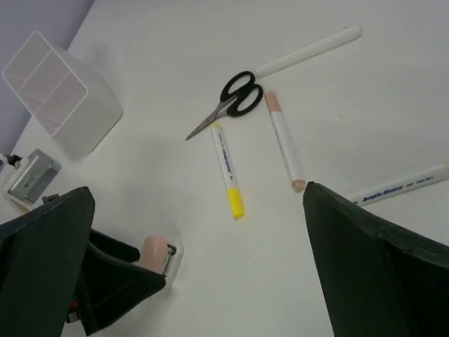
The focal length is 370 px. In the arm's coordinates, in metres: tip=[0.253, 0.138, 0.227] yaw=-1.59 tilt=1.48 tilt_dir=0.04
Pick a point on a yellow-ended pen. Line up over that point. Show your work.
Yellow-ended pen: pixel (226, 165)
Where the gripper would land: (353, 285)
Gap right in the picture ≈ -0.107 m
Gap up in the picture ≈ 0.141 m
Picture right, in the arm's axes = (cos(yaw), sin(yaw)) = (cos(-1.59), sin(-1.59)) = (-0.019, -1.000)
Picture up, in the arm's axes = (-sin(yaw), cos(yaw)) = (1.000, -0.019)
Move = gap right * picture right + gap up * picture up = -0.107 * (-0.019, -1.000) + 0.141 * (1.000, -0.019) = (0.143, 0.104) m
Target = tip + move = (0.253, 0.138) + (0.143, 0.104) = (0.396, 0.242) m
Length of the move = sqrt(0.143^2 + 0.104^2) = 0.177 m
Already lined up (within 0.02 m)? 0.177 >= 0.02, so no
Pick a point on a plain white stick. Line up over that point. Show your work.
Plain white stick: pixel (353, 34)
Where the gripper would land: (353, 285)
Gap right in the picture ≈ 0.058 m
Gap up in the picture ≈ 0.236 m
Picture right, in the arm's axes = (cos(yaw), sin(yaw)) = (cos(-1.59), sin(-1.59)) = (-0.019, -1.000)
Picture up, in the arm's axes = (-sin(yaw), cos(yaw)) = (1.000, -0.019)
Move = gap right * picture right + gap up * picture up = 0.058 * (-0.019, -1.000) + 0.236 * (1.000, -0.019) = (0.235, -0.062) m
Target = tip + move = (0.253, 0.138) + (0.235, -0.062) = (0.488, 0.076) m
Length of the move = sqrt(0.235^2 + (-0.062)^2) = 0.243 m
Already lined up (within 0.02 m)? 0.243 >= 0.02, so no
